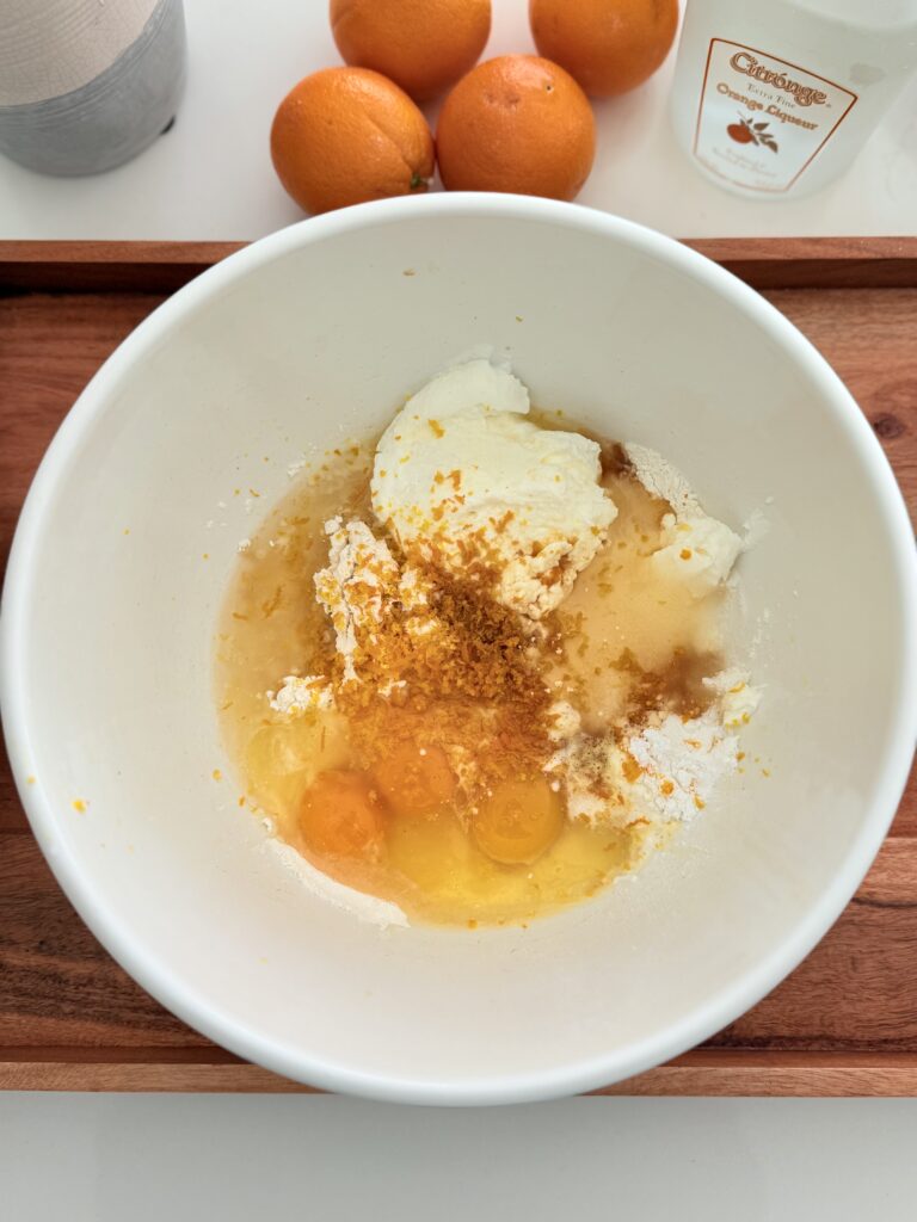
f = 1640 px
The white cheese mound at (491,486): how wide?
10.9 centimeters
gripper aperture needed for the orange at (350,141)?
6.9 centimeters
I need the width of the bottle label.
6.1 centimeters
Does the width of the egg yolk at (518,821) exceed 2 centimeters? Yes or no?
Yes
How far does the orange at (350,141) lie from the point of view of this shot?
69.4 centimeters
